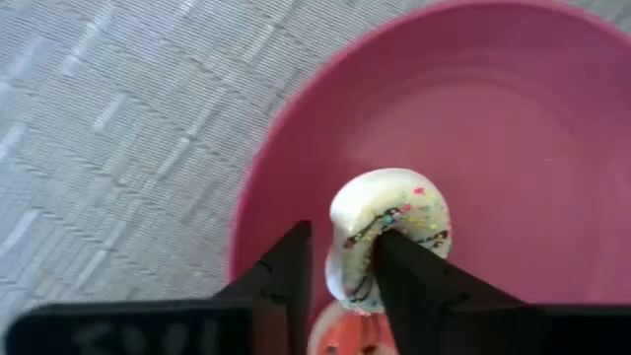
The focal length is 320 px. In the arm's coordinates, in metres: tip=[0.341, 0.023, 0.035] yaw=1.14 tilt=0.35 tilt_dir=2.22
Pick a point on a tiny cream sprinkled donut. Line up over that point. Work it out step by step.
Tiny cream sprinkled donut: pixel (390, 198)
Where the gripper would land: (347, 236)
Offset right in the picture ≈ 0.009 m
Offset up in the picture ≈ 0.014 m
Picture right, in the arm's axes = (cos(yaw), sin(yaw)) = (cos(1.14), sin(1.14)) = (0.418, 0.909)
Picture up, in the arm's axes = (-sin(yaw), cos(yaw)) = (-0.909, 0.418)
Move = offset right × picture right + offset up × picture up = 0.009 × (0.418, 0.909) + 0.014 × (-0.909, 0.418) = (-0.009, 0.014) m
Target = tip + move = (0.341, 0.023) + (-0.009, 0.014) = (0.332, 0.037) m
Distance to move = √((-0.009)² + 0.014²) = 0.017 m
Lined up already (within 0.02 m)? 0.017 < 0.02, so yes
